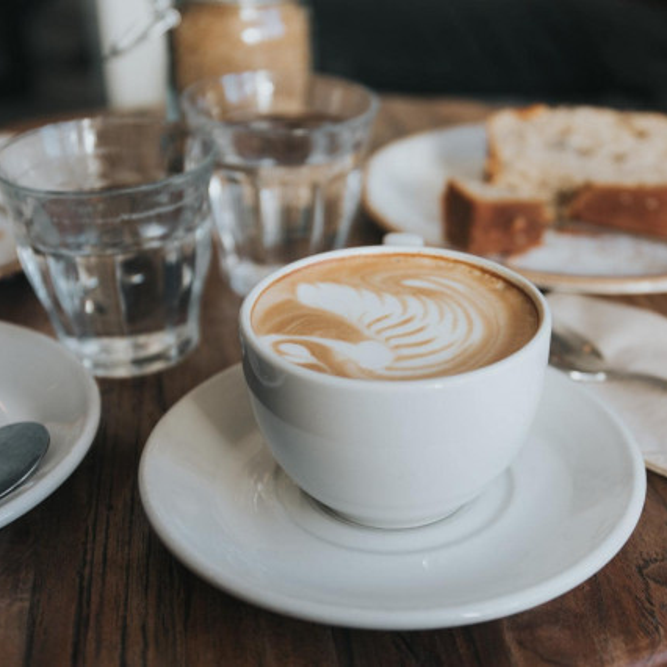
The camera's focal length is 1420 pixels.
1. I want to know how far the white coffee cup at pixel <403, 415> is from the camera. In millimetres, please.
396 mm.
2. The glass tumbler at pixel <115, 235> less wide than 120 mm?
Yes.
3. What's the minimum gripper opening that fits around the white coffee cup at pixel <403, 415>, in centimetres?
8.3 cm.
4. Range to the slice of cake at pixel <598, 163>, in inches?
28.3 in.
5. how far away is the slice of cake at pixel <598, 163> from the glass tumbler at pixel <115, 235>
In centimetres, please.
29.4 cm.
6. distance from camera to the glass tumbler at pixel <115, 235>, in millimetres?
509 mm.
